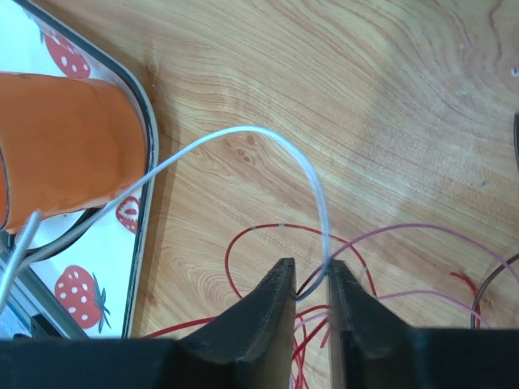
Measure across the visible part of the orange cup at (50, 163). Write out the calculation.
Physical span: about 8.1 cm
Edges: (25, 74), (65, 212)
Apparent span = sqrt((65 - 25)^2 + (212 - 74)^2) = 144 px
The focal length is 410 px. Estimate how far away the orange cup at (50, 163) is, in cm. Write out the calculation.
Distance from the camera = focal length * physical span / apparent span = 410 * 8.1 / 144 = 23.1 cm
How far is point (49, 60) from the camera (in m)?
0.320
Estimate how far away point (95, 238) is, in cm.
35.0
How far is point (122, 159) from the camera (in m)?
0.261
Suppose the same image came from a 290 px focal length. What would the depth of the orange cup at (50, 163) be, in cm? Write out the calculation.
Distance from the camera = focal length * physical span / apparent span = 290 * 8.1 / 144 = 16.3 cm
